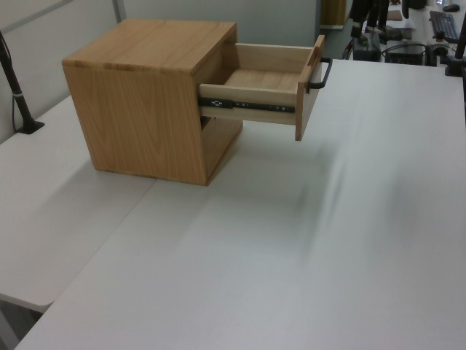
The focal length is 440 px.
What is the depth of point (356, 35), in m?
0.99
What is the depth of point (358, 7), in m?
0.94
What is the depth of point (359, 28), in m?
0.99
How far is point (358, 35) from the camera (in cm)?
99.7
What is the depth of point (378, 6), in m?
1.03
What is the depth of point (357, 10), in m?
0.97
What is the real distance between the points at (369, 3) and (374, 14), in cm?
8.4
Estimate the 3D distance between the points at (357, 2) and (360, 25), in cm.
5.6
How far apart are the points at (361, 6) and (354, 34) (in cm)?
7.1
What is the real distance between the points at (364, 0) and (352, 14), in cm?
3.9
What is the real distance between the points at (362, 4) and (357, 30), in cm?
6.4
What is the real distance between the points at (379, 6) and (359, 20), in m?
0.11
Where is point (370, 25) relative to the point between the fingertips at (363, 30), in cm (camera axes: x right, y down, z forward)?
2.5, -2.3, 2.7
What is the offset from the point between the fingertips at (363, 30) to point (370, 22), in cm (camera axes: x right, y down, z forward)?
2.5, -2.7, 2.5
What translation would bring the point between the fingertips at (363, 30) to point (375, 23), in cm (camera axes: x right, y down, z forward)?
3.3, -2.3, 1.9
